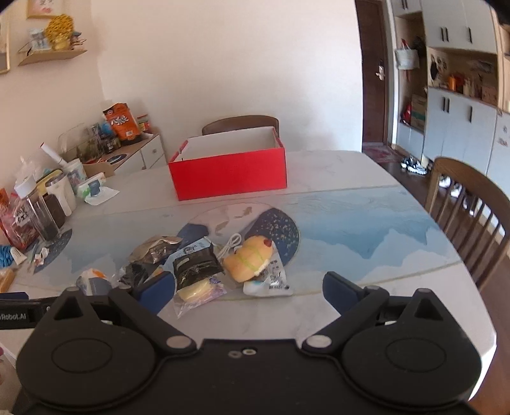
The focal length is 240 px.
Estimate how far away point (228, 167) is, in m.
0.544
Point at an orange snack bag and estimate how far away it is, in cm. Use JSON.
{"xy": [119, 116], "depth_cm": 108.4}
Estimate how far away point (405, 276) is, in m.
0.310
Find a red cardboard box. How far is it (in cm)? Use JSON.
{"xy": [241, 160], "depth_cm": 53.4}
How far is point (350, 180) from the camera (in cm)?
58.1
